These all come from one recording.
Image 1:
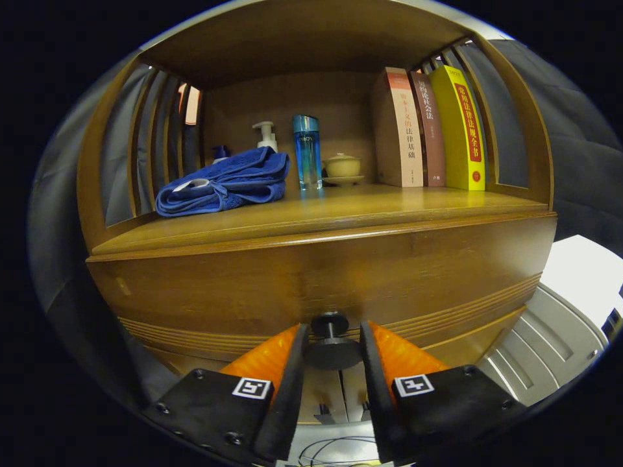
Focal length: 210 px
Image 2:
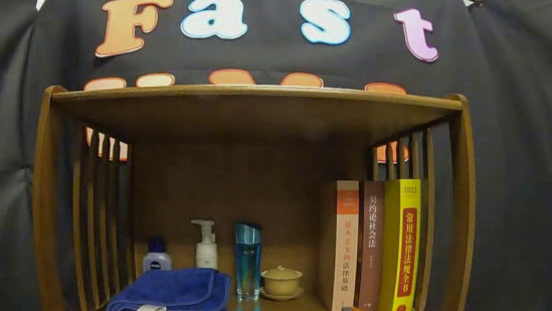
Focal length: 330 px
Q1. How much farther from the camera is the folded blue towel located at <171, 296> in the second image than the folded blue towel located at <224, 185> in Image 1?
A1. 9.7 inches.

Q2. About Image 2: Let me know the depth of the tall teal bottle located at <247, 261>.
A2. Roughly 26.3 inches.

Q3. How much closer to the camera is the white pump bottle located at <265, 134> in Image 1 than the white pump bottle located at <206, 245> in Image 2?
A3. 9.6 inches.

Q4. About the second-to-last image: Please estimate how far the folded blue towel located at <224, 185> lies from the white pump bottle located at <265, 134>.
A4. Roughly 10.9 inches.

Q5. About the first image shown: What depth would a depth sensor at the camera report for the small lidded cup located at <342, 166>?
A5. Roughly 15.8 inches.

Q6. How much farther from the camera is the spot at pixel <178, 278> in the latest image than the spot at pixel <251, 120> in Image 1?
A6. 3.3 inches.

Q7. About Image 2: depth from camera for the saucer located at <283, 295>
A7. Roughly 24.8 inches.

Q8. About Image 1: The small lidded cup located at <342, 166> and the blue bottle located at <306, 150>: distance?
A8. Roughly 3.7 inches.

